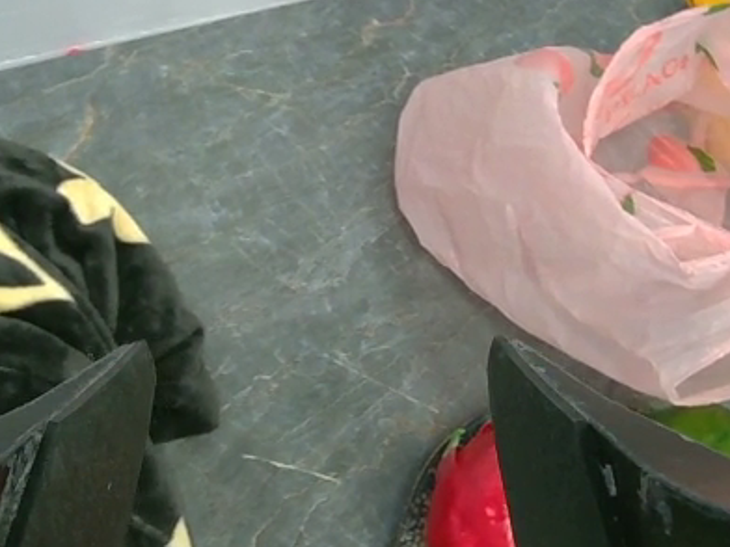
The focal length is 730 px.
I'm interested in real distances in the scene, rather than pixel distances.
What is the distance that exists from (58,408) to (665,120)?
2.272 feet

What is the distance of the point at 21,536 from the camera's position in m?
0.08

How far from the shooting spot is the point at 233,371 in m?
0.51

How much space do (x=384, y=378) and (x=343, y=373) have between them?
1.20 inches

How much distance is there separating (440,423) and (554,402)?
426 mm

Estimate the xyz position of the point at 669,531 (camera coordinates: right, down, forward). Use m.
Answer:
(0.030, 0.026, 0.074)

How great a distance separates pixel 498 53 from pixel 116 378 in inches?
25.57

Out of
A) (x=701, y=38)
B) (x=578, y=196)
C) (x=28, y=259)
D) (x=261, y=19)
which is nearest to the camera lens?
(x=578, y=196)

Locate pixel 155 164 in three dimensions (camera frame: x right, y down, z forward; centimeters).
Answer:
(-16.7, -8.7, 57.2)

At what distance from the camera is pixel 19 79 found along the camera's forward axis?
1.902 ft

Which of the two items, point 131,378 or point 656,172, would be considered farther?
point 656,172

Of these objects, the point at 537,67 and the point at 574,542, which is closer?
the point at 574,542

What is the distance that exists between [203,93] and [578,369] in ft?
1.24

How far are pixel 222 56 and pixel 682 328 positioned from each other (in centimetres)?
44.0

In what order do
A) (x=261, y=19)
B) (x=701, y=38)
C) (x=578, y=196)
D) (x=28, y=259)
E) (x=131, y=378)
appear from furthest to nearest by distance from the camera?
(x=261, y=19), (x=701, y=38), (x=28, y=259), (x=578, y=196), (x=131, y=378)

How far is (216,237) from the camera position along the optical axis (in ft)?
1.82

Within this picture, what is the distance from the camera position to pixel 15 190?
0.47m

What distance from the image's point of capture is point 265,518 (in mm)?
475

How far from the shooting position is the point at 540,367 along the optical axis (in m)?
0.13

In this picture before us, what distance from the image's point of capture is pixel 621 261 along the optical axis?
1.306 ft

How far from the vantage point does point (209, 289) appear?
53.6 centimetres

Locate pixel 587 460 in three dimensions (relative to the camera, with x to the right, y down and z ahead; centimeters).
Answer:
(2.9, 2.4, 9.6)

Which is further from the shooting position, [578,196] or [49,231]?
[49,231]
